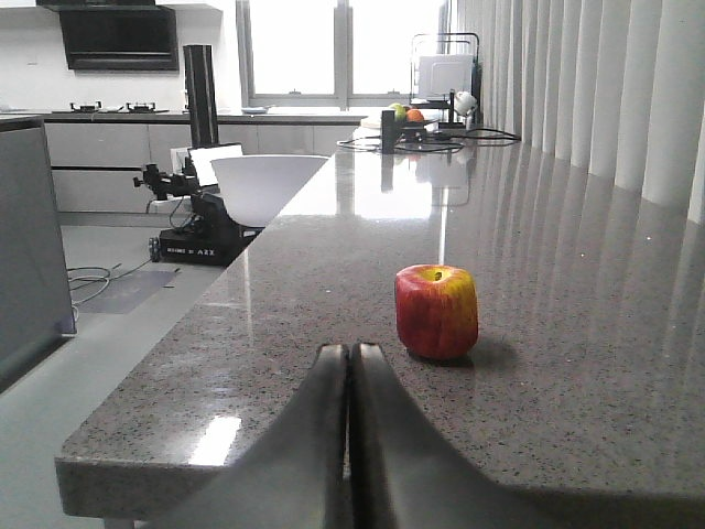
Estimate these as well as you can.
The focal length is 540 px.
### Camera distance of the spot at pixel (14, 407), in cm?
189.3 centimeters

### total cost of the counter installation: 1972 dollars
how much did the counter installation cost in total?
1972 dollars

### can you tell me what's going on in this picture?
a red and yellow apple sits on a long, glossy speckled counter in a kitchen-like room, with windows, a white curtain and some robotic-looking equipment in the background.

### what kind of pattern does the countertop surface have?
it has a fine speckled pattern with a shiny, polished finish.

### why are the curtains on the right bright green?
they aren't green, the curtains on the right are white.

